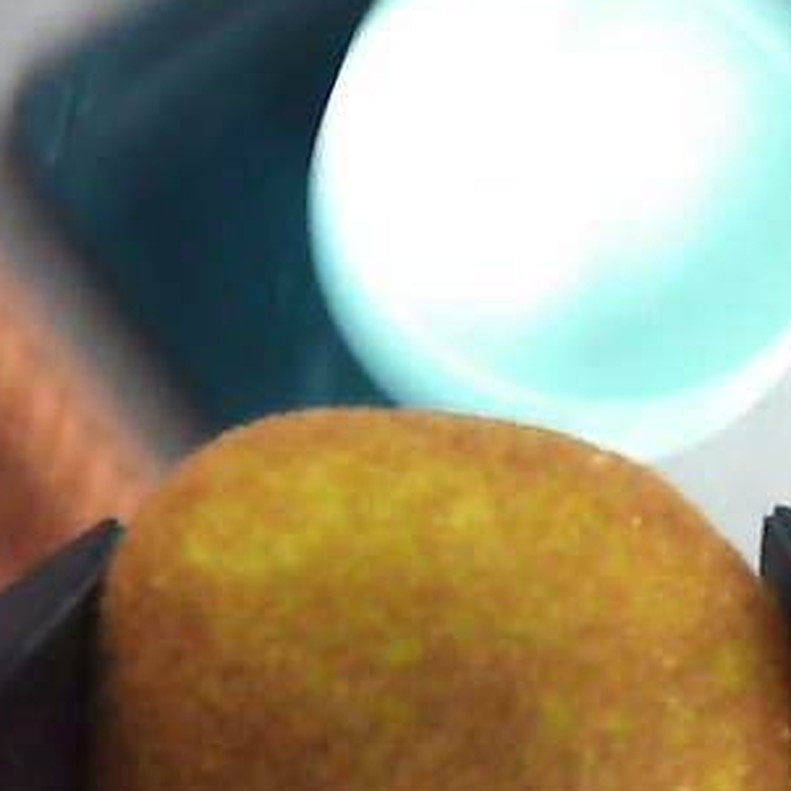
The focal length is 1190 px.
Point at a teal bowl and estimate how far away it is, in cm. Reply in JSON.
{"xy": [593, 163], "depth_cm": 30.7}
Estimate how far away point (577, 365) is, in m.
0.298
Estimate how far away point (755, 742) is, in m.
0.094
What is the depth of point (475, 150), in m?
0.306
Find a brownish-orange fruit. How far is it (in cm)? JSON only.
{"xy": [417, 648], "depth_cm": 8.9}
